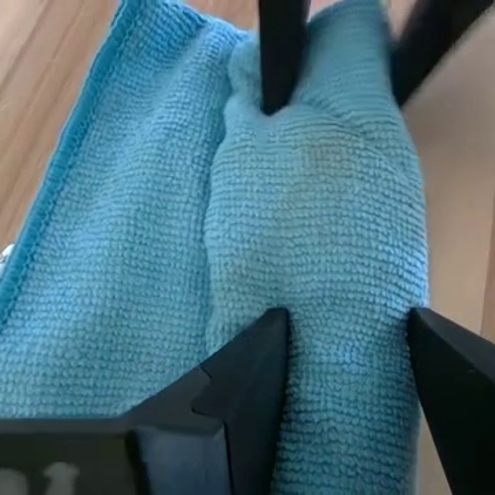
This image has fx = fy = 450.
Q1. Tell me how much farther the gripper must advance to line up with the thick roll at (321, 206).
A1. 0.6 inches

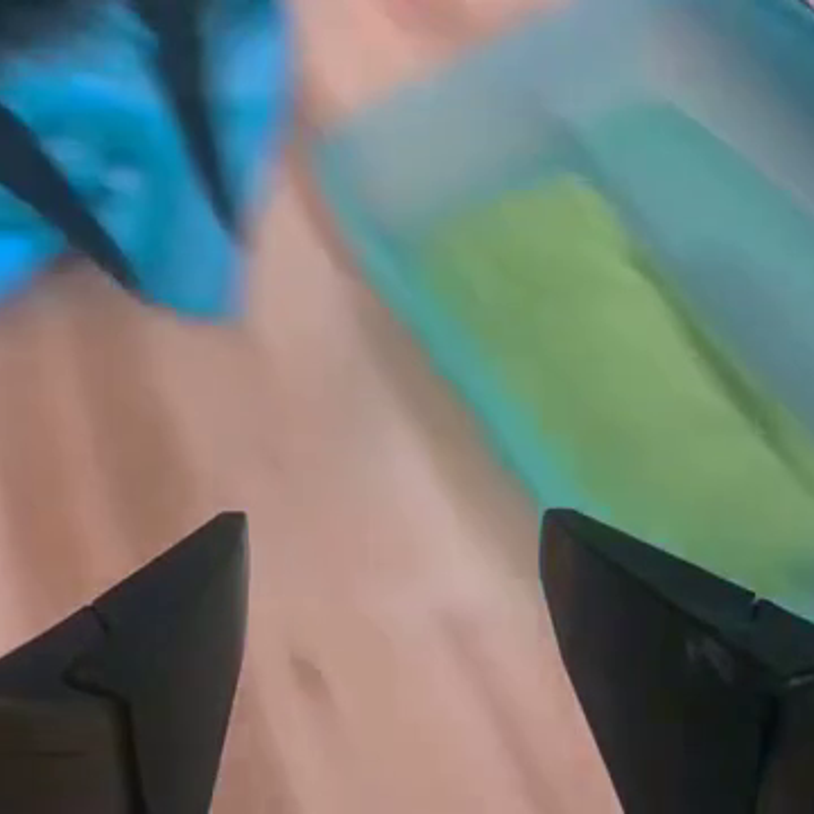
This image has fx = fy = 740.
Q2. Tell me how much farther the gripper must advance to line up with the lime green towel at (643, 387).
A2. 5.3 inches

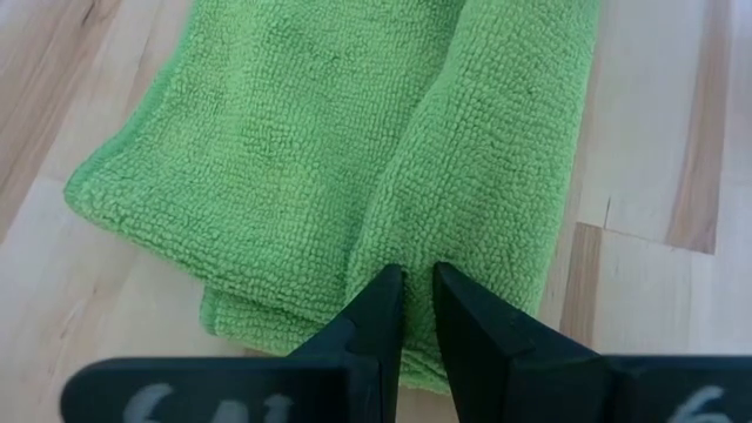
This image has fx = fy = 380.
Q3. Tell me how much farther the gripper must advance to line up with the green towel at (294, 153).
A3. 0.7 inches

